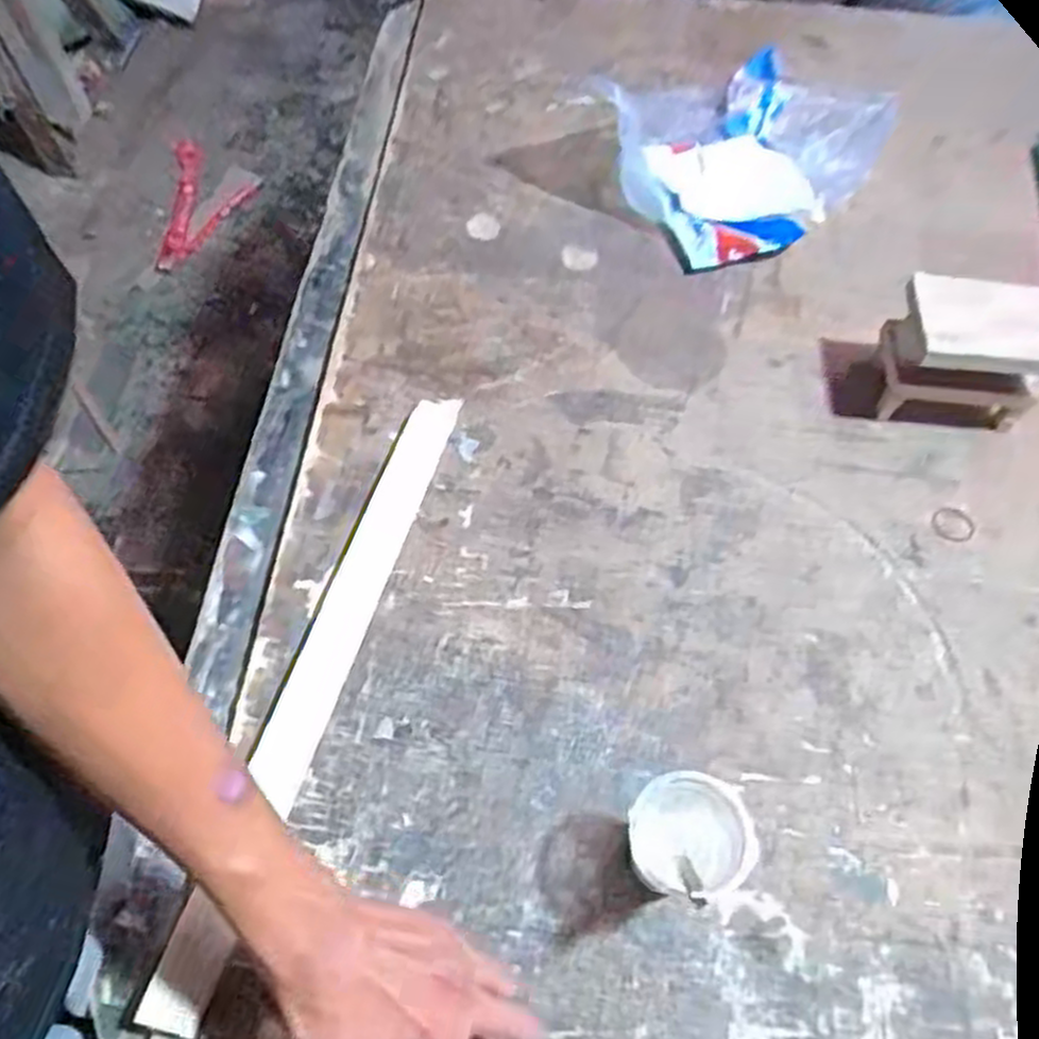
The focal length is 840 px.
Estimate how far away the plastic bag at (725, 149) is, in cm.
89.0
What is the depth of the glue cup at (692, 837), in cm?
53.6
